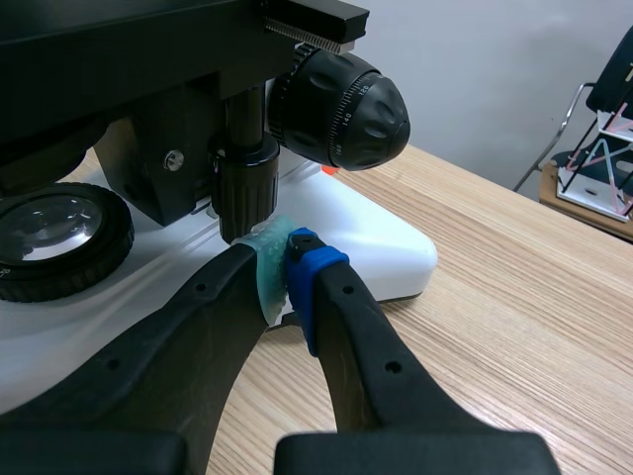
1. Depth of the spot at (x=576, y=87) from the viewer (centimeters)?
105.2 centimeters
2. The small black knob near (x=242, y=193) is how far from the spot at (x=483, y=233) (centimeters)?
25.2 centimeters
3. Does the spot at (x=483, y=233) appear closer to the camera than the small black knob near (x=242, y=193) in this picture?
no
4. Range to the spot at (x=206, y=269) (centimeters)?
9.8 centimeters
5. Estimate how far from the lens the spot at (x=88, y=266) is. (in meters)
0.155 meters
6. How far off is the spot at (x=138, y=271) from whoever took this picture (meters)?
0.172 meters
